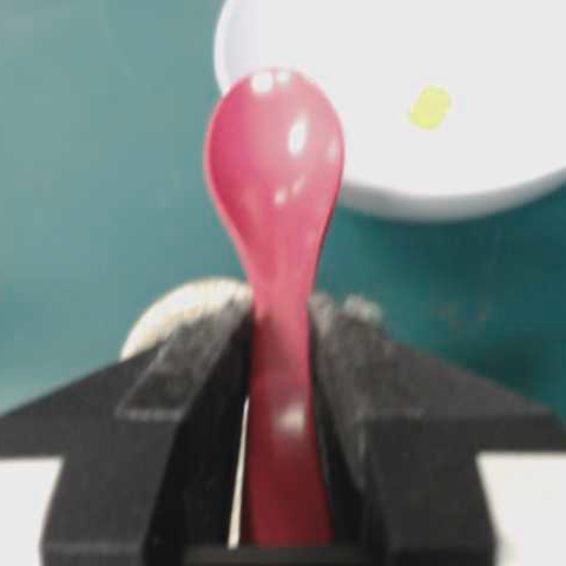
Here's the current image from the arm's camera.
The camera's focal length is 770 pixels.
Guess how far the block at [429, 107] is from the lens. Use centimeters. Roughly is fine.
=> 30 cm.
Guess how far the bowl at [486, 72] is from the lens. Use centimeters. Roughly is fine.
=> 32 cm.
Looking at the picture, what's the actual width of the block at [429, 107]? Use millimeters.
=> 14 mm.
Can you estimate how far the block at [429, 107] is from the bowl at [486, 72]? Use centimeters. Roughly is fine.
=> 4 cm.
